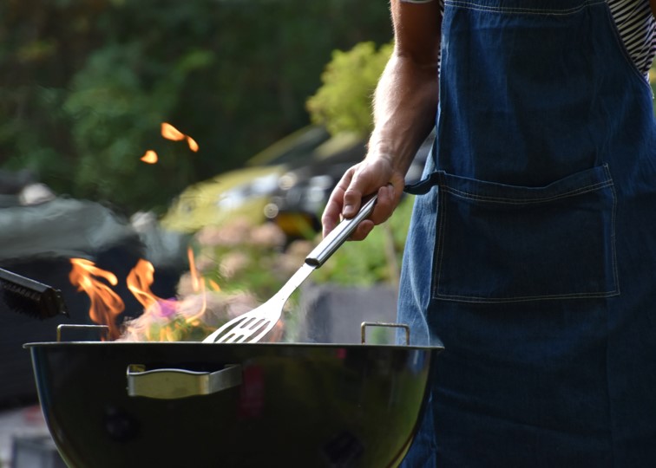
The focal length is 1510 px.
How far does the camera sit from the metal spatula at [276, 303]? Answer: Depth: 213.6 cm.
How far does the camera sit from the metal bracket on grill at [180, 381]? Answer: Depth: 189.0 cm.
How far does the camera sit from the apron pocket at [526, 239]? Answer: Depth: 222.6 cm.
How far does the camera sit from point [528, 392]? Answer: Depth: 223.1 cm.
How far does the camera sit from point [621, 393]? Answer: Depth: 220.9 cm.
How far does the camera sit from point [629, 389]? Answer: Depth: 221.2 cm.
